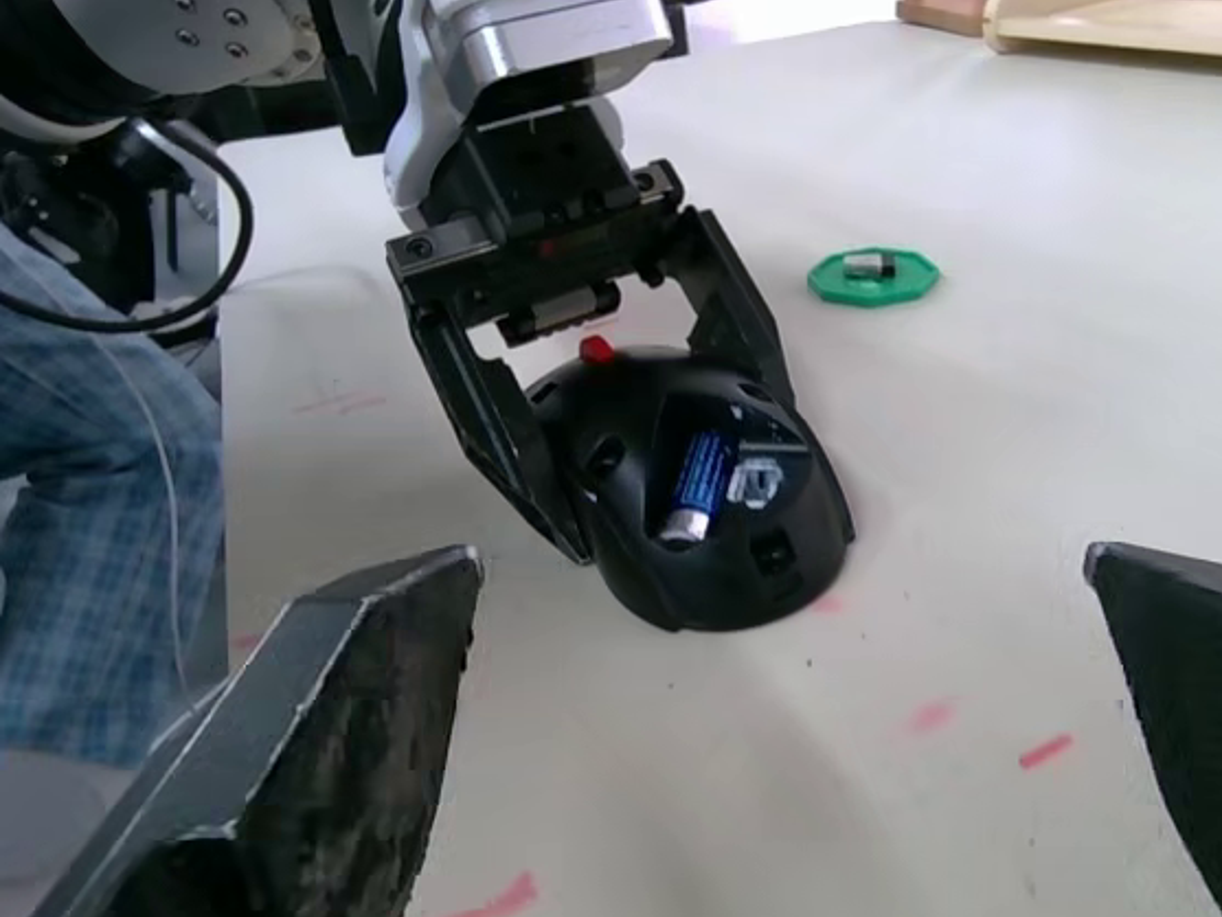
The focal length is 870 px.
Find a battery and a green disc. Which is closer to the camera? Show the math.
Battery: at (709, 459), depth ≈ 19.0 cm
Green disc: at (913, 277), depth ≈ 30.3 cm
Depths: 19.0 < 30.3
Closer to the camera: battery
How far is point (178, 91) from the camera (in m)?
0.247
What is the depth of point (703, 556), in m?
0.179
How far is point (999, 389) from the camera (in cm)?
24.3
